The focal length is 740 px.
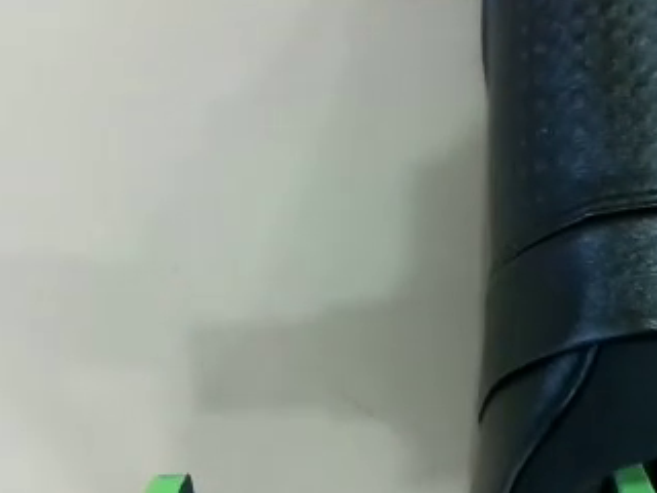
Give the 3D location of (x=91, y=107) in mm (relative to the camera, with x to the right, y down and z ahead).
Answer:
(-65, -38, 196)

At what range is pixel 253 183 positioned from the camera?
198 millimetres

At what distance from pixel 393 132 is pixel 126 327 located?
9.4 cm

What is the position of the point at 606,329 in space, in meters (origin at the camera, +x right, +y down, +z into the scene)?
(0.045, 0.013, 0.114)

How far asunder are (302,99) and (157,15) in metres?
0.046

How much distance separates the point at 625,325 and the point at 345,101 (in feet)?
0.338

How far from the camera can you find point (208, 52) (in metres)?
0.191

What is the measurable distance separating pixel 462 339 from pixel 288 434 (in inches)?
2.30

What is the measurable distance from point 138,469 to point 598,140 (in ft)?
0.552

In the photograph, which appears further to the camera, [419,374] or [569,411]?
[419,374]

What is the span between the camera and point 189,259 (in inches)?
8.04

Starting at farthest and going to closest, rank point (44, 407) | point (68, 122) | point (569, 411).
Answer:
point (44, 407) > point (68, 122) > point (569, 411)

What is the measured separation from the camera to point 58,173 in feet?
0.658

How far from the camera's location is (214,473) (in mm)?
220

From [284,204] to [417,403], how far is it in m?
0.069

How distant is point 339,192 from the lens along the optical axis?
197mm

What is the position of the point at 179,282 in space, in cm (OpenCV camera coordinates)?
(-4.2, 1.0, 20.6)

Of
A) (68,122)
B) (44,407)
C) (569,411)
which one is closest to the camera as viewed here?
(569,411)

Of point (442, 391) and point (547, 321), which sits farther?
point (442, 391)

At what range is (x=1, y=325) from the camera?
0.213 m

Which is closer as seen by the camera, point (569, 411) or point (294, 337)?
point (569, 411)

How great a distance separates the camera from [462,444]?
21.3cm

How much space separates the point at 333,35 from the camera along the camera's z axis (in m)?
0.188
